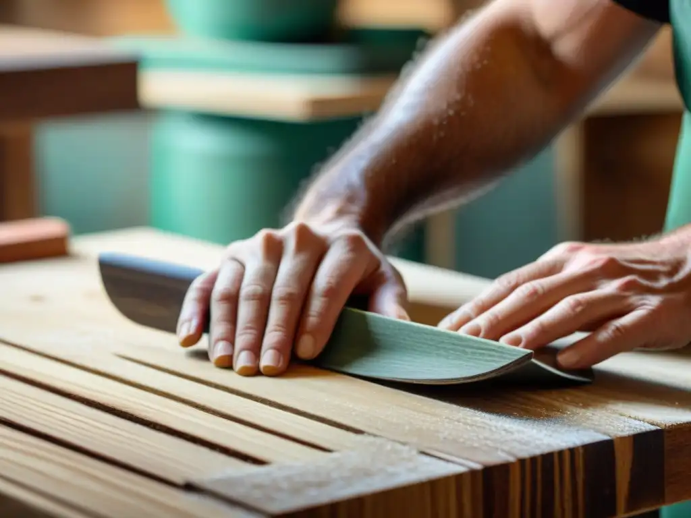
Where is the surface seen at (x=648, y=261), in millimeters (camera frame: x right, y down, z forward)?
(259, 2, 1050)

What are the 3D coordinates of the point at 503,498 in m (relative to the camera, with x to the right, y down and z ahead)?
(0.10, 0.15, 0.77)

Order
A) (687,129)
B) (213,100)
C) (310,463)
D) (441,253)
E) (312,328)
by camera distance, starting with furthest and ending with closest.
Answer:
1. (441,253)
2. (213,100)
3. (687,129)
4. (312,328)
5. (310,463)

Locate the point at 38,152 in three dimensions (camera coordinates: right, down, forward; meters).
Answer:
(-0.88, -0.31, 3.50)

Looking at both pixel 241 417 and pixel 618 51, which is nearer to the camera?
pixel 241 417

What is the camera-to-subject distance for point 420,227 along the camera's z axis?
9.04 ft

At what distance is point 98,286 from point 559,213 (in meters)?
2.28

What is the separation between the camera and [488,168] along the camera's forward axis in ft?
4.78

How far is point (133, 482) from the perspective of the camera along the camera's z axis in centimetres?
74

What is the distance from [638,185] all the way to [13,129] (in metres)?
1.74

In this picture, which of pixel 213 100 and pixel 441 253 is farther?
pixel 441 253

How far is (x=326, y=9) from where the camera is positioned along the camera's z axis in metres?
2.60

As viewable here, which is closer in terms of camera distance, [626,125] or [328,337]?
[328,337]

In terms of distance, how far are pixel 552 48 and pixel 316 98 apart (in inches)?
38.2

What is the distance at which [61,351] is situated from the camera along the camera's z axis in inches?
41.4

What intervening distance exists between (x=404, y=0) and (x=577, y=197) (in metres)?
0.74

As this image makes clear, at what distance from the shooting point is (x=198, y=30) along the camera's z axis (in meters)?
2.67

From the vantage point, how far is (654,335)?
3.24 ft

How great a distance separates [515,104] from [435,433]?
67 centimetres

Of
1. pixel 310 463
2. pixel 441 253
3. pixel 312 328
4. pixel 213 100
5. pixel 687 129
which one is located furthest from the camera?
pixel 441 253

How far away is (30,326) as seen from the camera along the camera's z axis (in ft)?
3.76

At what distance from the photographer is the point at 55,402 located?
91 cm

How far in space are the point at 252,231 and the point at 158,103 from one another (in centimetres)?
35
